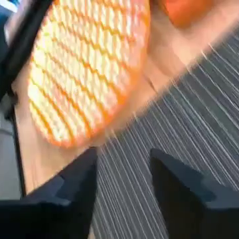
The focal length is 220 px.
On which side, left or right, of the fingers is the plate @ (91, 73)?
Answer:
left
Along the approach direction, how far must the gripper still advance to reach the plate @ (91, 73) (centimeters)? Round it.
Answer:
15 centimeters
